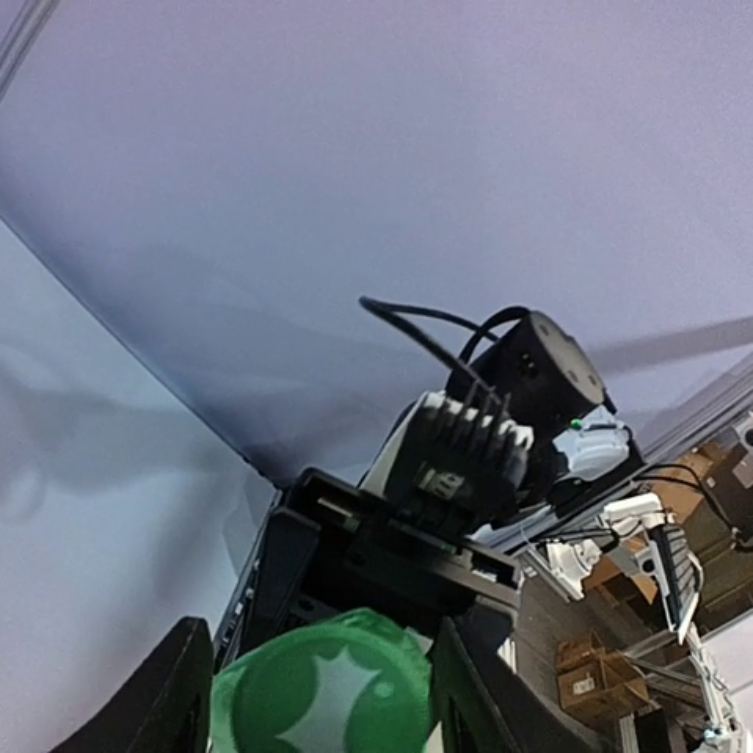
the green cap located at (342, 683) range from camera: 11 cm.
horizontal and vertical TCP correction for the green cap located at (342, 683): 0 cm right, then 2 cm down.
